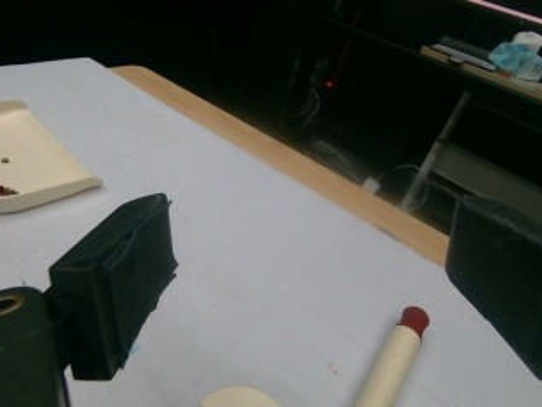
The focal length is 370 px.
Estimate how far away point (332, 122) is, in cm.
206.8
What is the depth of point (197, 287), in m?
0.29
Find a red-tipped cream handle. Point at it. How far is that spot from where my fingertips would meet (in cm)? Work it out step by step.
Where the fingertips would meet: at (309, 224), depth: about 11.2 cm
Red-tipped cream handle: at (393, 360), depth: about 25.6 cm
Forward = object depth - fingertip depth = 25.6 - 11.2 = 14.4 cm
Right of the fingertips: about 7.0 cm
Down from the fingertips: about 10.3 cm
Total distance = sqrt(forward^2 + right^2 + down^2) = sqrt(14.4^2 + 7.0^2 + 10.3^2) = 19.0 cm
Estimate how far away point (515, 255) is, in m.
0.07
